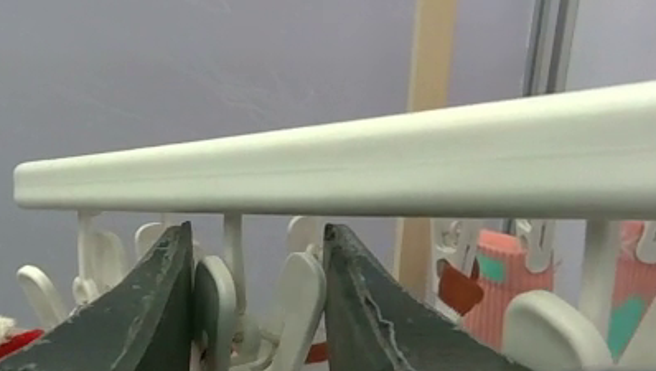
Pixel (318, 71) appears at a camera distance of 702 mm.
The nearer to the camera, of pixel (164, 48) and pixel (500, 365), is pixel (500, 365).
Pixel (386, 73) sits 717 mm from the camera.
